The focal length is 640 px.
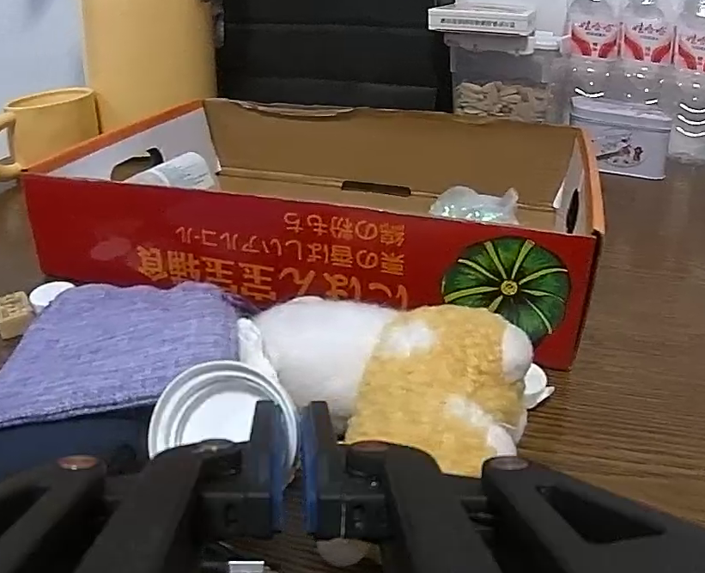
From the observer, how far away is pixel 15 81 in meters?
0.948

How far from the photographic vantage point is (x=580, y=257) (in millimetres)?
264

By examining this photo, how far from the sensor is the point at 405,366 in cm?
20.6

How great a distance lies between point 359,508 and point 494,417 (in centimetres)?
10.7

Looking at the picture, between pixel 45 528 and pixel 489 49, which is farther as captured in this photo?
pixel 489 49

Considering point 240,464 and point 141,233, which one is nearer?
point 240,464

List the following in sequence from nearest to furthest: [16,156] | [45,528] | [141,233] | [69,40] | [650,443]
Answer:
1. [45,528]
2. [650,443]
3. [141,233]
4. [16,156]
5. [69,40]

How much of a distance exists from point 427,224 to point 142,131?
276mm

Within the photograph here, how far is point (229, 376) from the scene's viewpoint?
0.153 meters

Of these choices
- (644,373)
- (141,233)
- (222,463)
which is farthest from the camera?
(141,233)

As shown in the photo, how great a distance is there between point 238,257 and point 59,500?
0.248 m

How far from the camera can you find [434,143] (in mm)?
488

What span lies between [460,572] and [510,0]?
0.728 metres

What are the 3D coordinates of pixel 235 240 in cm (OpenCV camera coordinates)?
(-5.8, -2.3, 31.4)

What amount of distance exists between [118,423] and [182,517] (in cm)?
11.8

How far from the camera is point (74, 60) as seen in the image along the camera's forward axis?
89.6 centimetres

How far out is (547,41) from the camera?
0.561m

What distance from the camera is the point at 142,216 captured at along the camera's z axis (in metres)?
0.326

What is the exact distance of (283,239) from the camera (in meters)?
0.304

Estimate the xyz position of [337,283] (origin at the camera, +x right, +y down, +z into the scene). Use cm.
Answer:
(-0.7, -0.1, 30.8)

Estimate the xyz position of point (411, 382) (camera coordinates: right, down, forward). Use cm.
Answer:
(1.9, 3.0, 19.9)

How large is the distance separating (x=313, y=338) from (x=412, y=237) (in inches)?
3.10

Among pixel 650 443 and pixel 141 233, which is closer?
pixel 650 443
